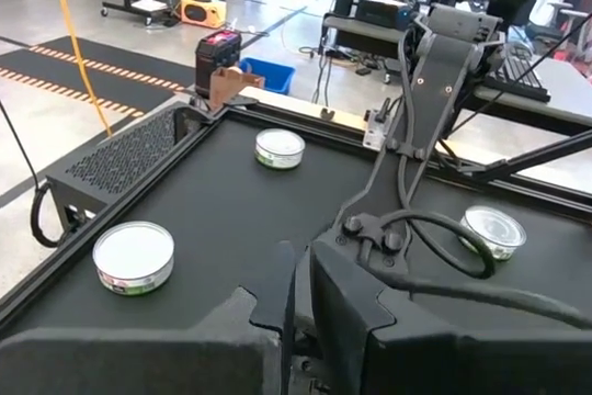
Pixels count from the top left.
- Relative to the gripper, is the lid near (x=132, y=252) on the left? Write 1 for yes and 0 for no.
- 1
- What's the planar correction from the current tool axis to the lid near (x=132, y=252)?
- 163 mm left / 134 mm down
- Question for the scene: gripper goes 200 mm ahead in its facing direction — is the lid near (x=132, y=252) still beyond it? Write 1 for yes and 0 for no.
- 1
